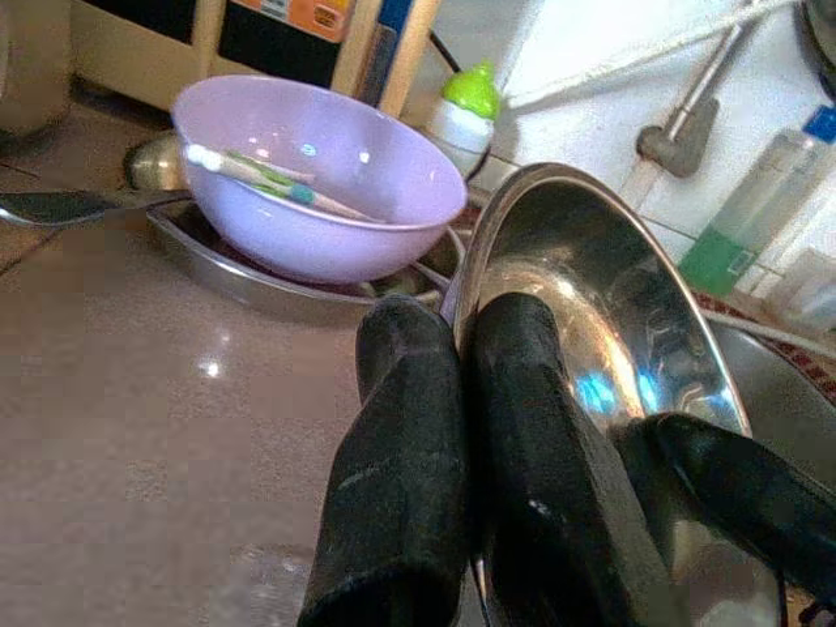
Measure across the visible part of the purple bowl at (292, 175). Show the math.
Real size ~ 12.8 cm
Endpoints: (173, 118), (434, 243)
Apparent size = sqrt((434 - 173)**2 + (243 - 118)**2) = 289 px
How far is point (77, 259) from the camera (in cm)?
22.8
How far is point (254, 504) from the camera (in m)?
0.169
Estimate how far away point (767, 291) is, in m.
0.601
